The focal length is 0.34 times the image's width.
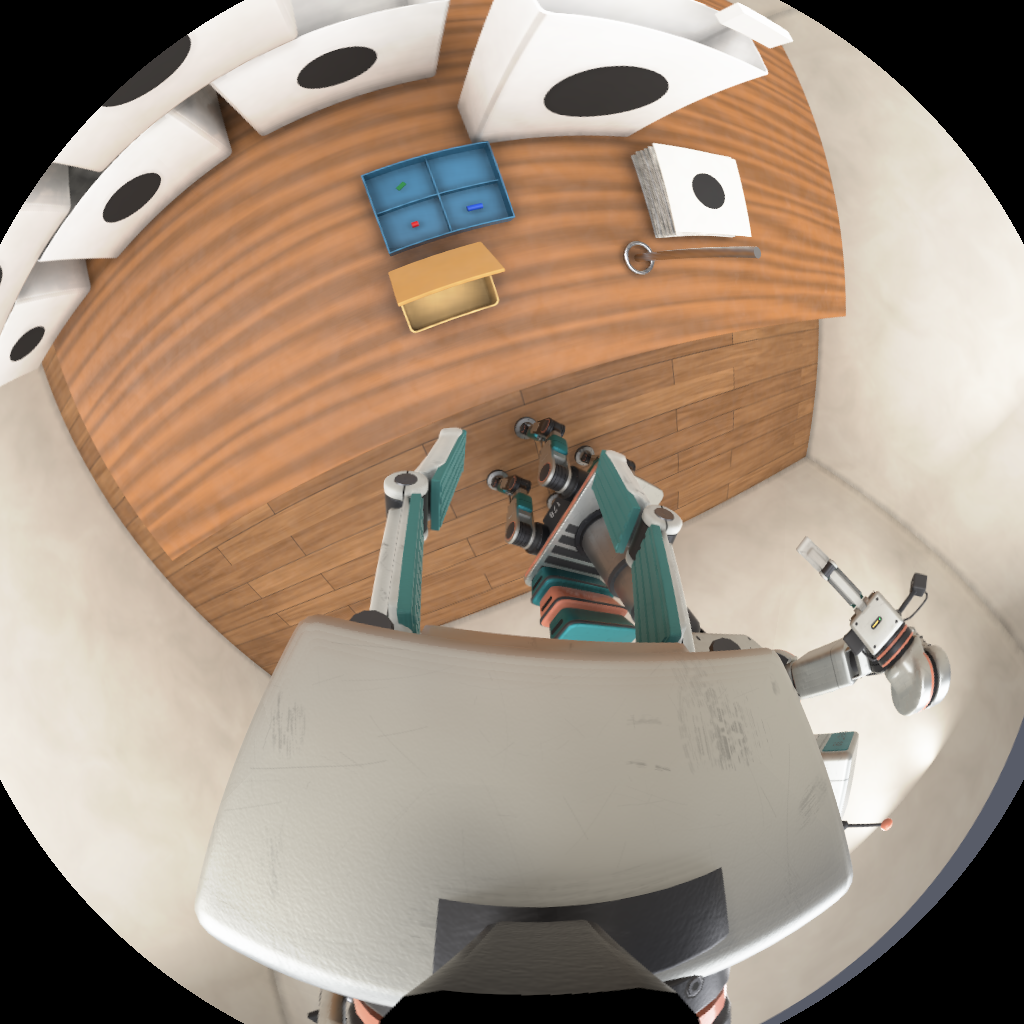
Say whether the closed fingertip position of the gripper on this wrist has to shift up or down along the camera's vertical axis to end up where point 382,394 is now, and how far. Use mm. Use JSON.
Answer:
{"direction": "up", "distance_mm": 177}

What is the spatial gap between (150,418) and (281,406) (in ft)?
1.040

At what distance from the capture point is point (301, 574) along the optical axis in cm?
151.7

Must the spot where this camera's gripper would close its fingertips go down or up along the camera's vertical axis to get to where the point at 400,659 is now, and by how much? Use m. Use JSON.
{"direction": "down", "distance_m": 0.041}

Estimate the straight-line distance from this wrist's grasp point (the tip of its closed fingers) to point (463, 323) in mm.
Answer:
447

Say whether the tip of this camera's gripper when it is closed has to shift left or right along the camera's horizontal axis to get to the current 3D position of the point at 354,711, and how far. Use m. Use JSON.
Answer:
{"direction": "left", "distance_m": 0.031}

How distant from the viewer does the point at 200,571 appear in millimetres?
1328

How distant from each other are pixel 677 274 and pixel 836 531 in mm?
2057

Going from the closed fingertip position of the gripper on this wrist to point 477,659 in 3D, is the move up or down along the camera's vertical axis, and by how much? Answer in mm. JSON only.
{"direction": "down", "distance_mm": 42}

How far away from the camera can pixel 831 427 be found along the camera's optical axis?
172.9 cm

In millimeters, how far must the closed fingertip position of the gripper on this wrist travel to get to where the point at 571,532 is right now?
896

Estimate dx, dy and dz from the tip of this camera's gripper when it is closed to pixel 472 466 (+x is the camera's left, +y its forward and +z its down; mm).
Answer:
(178, 1292, -174)

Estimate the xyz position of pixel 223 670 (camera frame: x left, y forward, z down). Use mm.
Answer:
(1765, 1455, 970)

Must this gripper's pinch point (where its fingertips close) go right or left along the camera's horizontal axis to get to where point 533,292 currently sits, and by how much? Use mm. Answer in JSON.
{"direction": "right", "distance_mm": 26}

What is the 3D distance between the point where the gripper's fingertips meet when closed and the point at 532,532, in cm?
93.8

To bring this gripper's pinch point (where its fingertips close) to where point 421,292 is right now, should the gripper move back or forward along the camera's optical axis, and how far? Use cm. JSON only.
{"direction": "forward", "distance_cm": 18.5}

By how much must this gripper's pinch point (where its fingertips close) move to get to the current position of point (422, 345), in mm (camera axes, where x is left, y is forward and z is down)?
(155, 335, -250)

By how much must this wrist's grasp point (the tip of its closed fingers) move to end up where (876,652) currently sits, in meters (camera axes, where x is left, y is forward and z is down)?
(-0.435, 0.059, 0.191)

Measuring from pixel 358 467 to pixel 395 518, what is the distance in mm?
1359

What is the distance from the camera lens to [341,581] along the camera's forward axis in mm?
1603
